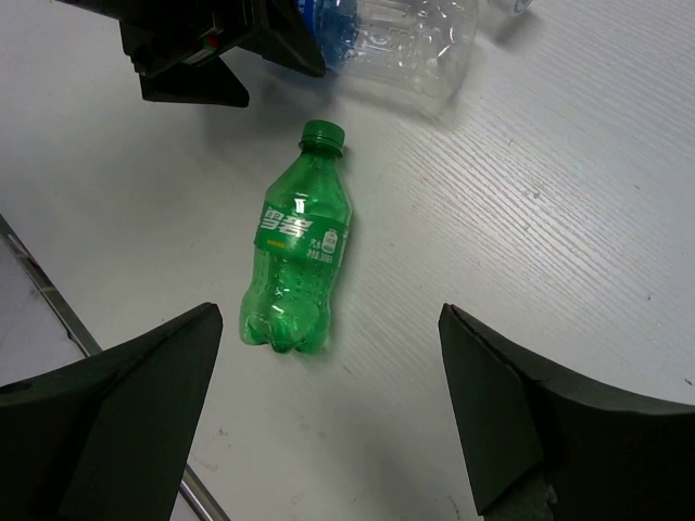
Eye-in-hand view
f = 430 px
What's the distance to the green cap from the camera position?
11.5in.
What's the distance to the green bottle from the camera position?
10.8in.
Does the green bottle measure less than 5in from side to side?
Yes.
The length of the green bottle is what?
6.3in.
